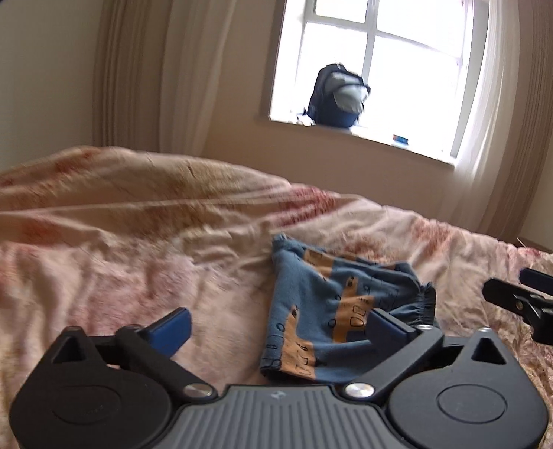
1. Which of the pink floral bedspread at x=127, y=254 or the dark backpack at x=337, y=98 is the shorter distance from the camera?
Of the pink floral bedspread at x=127, y=254 and the dark backpack at x=337, y=98, the lower depth value goes to the pink floral bedspread.
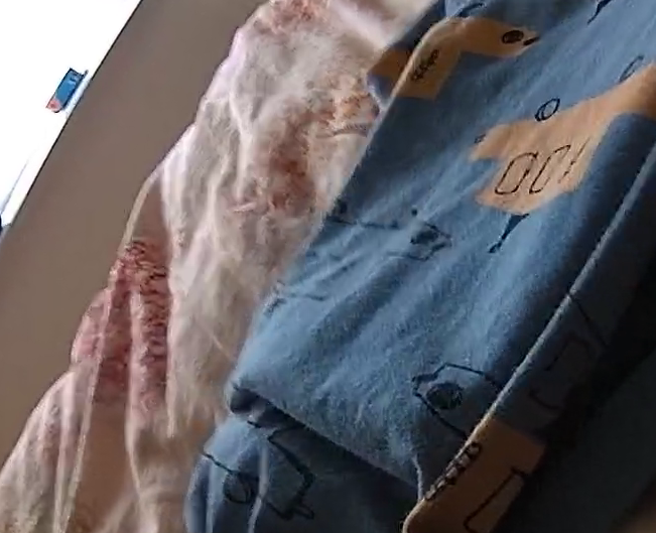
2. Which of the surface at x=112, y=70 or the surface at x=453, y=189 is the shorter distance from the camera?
Of the surface at x=112, y=70 and the surface at x=453, y=189, the lower depth value goes to the surface at x=453, y=189.
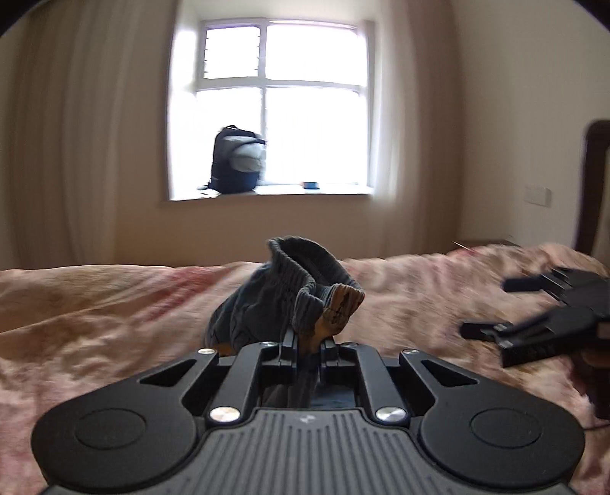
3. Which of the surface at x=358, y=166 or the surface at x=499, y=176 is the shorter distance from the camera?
Of the surface at x=358, y=166 and the surface at x=499, y=176, the lower depth value goes to the surface at x=499, y=176.
